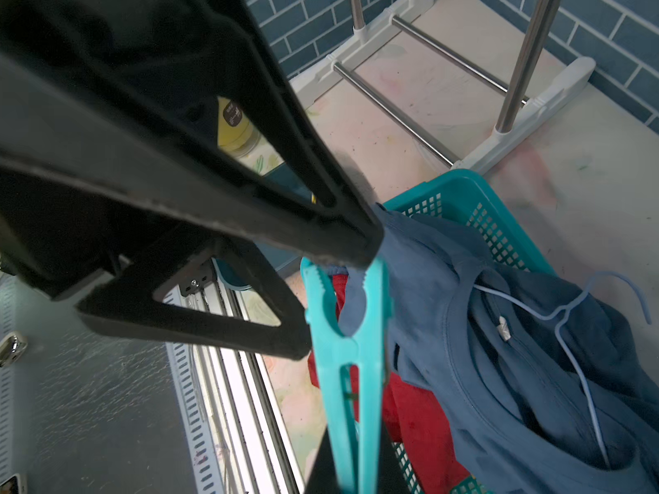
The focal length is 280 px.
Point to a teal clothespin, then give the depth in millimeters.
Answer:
[349,363], 70 millimeters

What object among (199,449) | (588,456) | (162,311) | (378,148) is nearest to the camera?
(162,311)

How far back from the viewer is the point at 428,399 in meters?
0.26

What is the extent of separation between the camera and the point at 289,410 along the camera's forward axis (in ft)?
1.36

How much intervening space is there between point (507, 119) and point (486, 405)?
364 mm

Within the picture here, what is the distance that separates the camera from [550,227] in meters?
0.40

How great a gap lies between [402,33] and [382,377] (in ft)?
2.44

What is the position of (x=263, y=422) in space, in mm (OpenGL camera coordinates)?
(-97, -248, -419)

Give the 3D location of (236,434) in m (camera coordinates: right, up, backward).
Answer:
(-0.140, -0.267, -0.425)

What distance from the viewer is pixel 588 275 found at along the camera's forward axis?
364mm

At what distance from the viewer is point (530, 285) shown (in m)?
0.26

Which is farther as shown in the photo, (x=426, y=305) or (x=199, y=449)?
(x=199, y=449)

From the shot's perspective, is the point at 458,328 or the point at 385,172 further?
the point at 385,172

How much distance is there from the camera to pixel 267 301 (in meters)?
0.11

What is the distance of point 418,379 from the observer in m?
0.24

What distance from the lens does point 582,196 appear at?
401 mm

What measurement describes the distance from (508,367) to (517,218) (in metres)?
0.28

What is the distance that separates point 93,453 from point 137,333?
586mm
